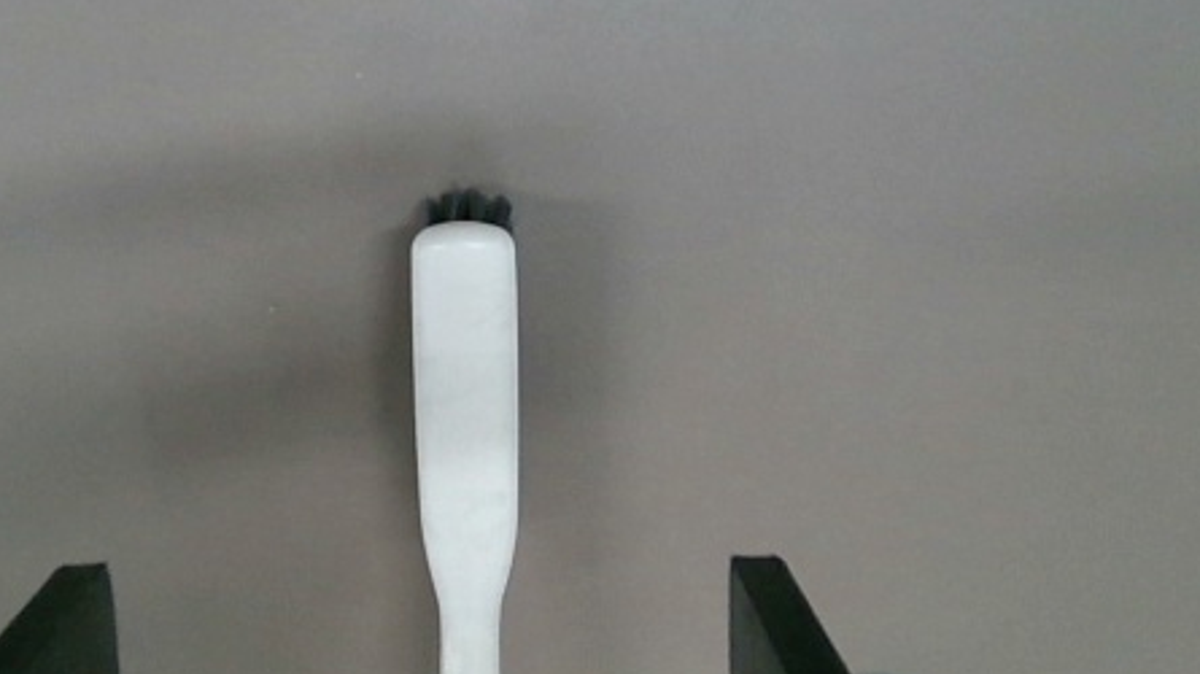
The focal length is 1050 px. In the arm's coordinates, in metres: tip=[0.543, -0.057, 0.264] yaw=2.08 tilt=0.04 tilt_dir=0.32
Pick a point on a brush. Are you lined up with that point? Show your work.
Brush: pixel (465, 254)
Going straight down, the gripper lands at: (460, 272)
Offset right in the picture ≈ 0.001 m
Offset up in the picture ≈ 0.006 m
Picture right, in the arm's axes = (cos(yaw), sin(yaw)) = (cos(2.08), sin(2.08)) = (-0.487, 0.873)
Picture up, in the arm's axes = (-sin(yaw), cos(yaw)) = (-0.873, -0.487)
Move = offset right · picture right + offset up · picture up = 0.001 · (-0.487, 0.873) + 0.006 · (-0.873, -0.487) = (-0.006, -0.002) m
Goal = tip + move = (0.543, -0.057) + (-0.006, -0.002) = (0.537, -0.059) m
Distance to move = √((-0.006)² + (-0.002)²) = 0.006 m
Lined up (within 0.02 m)? 0.006 < 0.02, so yes
